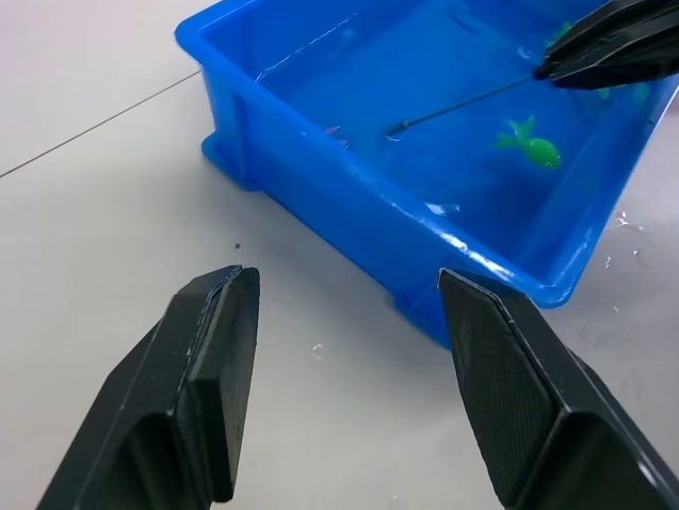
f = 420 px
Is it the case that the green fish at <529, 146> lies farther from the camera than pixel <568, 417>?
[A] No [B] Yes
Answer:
[B]
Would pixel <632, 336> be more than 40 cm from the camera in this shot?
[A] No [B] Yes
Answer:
[A]
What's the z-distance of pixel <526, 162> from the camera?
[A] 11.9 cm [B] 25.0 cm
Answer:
[B]
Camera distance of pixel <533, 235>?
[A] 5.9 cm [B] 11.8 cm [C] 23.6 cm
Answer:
[C]
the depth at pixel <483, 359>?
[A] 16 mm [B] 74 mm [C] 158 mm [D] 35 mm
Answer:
[B]
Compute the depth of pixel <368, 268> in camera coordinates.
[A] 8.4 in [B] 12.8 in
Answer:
[A]
